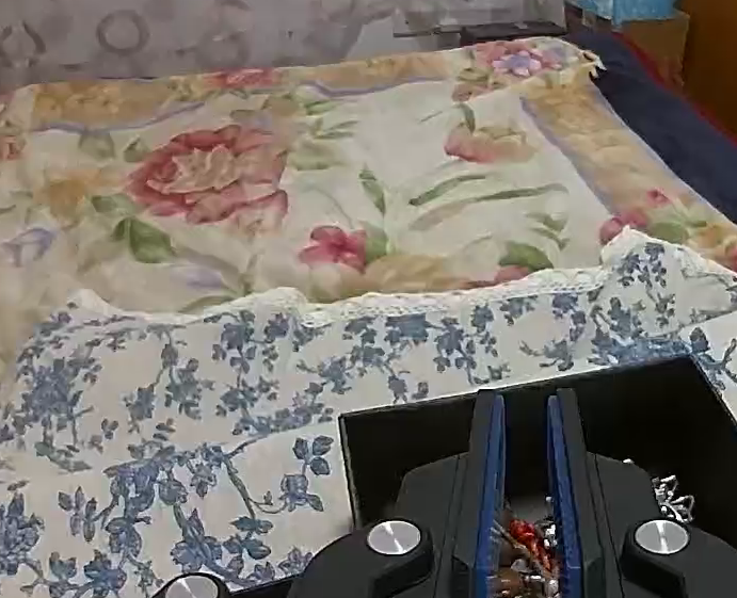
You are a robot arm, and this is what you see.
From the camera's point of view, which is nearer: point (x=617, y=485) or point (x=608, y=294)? point (x=617, y=485)
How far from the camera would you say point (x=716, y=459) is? ~20.3 cm
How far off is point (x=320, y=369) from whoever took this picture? ~64.9 cm
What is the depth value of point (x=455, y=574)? ~7.9 cm
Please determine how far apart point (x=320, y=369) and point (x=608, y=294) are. ~29.6 cm
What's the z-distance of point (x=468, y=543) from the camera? ~8.3 cm
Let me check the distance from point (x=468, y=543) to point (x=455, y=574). ~0.5 cm
